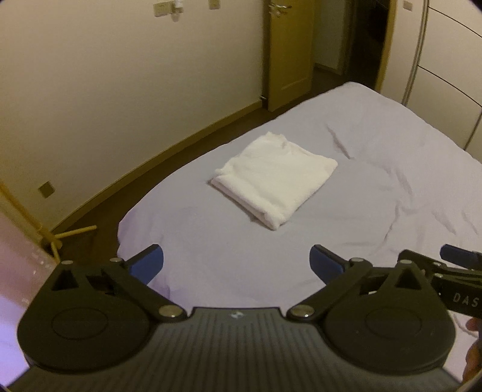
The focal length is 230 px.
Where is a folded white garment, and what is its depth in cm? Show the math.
Position in the image: (276, 179)
Opposite edges: (242, 150), (308, 198)
Apparent size = √((308 − 242)² + (198 − 150)²) = 82 px
Actual size ≈ 22.5 cm
Depth = focal length × actual size / apparent size = 230 × 22.5 / 82 = 63.1 cm
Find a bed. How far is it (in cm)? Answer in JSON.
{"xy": [376, 193], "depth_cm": 60.7}
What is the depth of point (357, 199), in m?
0.595
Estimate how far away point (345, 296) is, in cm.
6.8
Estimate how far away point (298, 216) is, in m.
0.560
